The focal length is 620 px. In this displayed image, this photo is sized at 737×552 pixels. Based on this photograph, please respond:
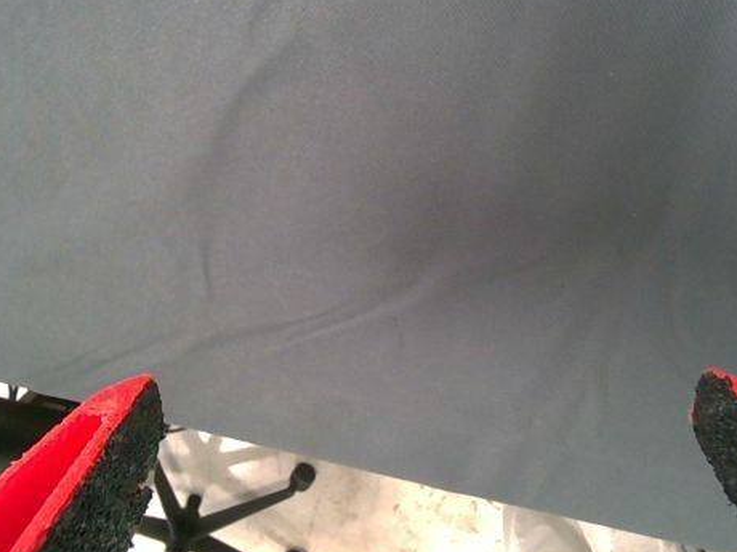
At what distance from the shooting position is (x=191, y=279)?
0.779ft

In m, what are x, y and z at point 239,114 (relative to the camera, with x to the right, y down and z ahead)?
(-0.042, -0.053, 0.200)

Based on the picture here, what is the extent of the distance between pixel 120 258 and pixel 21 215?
0.126 ft

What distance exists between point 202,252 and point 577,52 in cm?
14.6

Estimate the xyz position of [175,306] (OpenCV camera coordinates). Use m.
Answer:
(-0.076, 0.012, 0.245)

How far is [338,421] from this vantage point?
0.898 feet

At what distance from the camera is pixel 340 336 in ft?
0.816

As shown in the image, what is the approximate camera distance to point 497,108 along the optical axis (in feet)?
0.635

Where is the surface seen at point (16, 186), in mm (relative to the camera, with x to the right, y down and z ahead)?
(-126, -32, 219)

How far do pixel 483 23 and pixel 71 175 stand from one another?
0.488 ft

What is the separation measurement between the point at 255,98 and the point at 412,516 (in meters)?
1.803

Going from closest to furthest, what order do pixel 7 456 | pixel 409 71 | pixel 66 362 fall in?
pixel 409 71, pixel 66 362, pixel 7 456

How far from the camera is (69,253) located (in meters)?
0.234

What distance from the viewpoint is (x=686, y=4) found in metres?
0.173

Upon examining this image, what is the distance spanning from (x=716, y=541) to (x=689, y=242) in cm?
17.3

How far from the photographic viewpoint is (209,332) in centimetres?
25.1

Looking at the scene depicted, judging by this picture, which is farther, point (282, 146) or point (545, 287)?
point (545, 287)

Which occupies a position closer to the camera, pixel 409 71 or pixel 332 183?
pixel 409 71

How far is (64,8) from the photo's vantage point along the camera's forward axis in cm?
18.4

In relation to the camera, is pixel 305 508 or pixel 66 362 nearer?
pixel 66 362

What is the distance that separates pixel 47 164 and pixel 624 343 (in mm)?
223

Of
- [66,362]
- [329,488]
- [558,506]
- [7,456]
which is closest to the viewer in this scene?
[66,362]

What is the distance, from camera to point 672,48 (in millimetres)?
180
